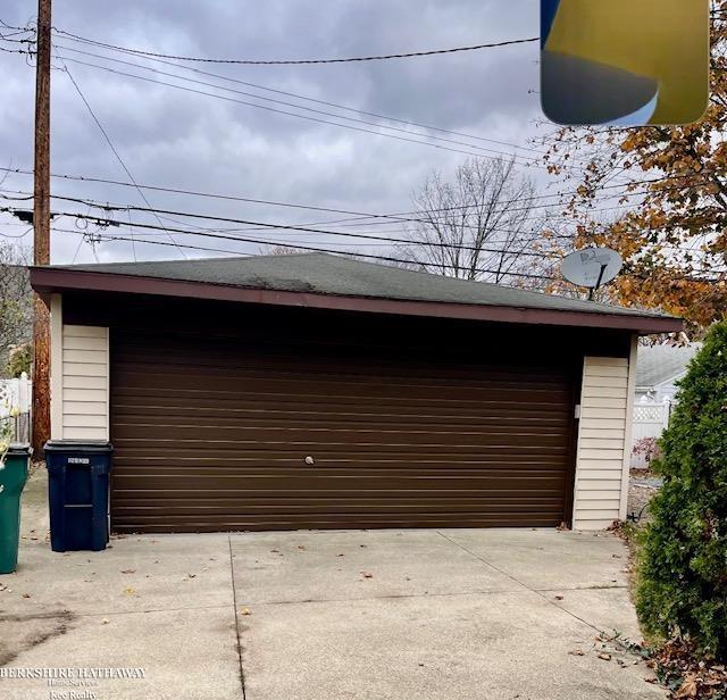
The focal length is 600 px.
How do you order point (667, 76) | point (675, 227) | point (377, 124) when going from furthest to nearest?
point (377, 124), point (675, 227), point (667, 76)

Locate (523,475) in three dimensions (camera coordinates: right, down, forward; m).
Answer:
(1.95, 1.53, 7.29)

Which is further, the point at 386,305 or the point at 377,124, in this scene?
the point at 377,124

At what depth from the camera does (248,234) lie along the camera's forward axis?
18547 millimetres

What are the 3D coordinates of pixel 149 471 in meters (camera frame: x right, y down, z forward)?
(-2.25, 1.27, 6.28)

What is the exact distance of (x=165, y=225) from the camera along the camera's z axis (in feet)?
57.6

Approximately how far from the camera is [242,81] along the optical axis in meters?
14.9

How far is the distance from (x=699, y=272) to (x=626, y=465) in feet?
16.3

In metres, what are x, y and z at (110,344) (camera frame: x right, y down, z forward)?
(-2.60, -0.05, 6.13)

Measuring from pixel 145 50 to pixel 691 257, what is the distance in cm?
1217

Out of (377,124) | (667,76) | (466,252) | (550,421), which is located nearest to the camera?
(667,76)

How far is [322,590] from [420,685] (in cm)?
162

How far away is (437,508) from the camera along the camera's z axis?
706 centimetres

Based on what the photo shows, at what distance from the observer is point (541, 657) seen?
3611 millimetres

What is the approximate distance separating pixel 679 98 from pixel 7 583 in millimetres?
5326

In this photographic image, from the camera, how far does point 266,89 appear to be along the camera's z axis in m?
15.8

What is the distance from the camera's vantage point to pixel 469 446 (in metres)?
7.14

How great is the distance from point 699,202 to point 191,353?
914cm

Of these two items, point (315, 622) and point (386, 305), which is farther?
point (386, 305)

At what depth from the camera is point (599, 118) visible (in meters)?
1.20

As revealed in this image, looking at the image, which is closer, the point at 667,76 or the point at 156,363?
the point at 667,76

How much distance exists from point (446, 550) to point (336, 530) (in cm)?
136

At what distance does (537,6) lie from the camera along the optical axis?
1.25 meters
